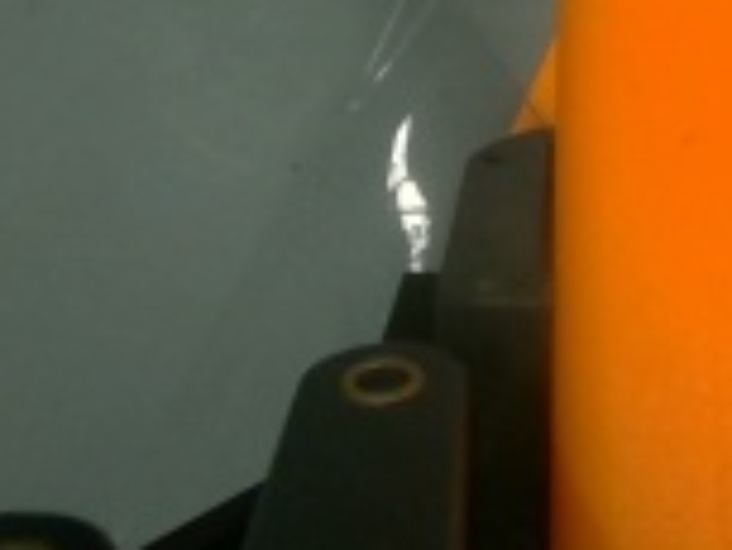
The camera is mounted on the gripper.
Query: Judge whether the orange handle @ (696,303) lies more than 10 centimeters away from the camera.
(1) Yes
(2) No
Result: 2
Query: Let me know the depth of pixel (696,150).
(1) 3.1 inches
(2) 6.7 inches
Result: 1
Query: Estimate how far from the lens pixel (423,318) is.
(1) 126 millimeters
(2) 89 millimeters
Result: 2
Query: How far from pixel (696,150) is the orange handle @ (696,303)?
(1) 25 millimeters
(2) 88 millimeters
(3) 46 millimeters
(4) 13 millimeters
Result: 4
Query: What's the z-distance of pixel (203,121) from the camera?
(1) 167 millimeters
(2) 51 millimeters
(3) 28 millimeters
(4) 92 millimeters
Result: 1
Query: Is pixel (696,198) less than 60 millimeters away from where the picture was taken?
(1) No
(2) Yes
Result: 1
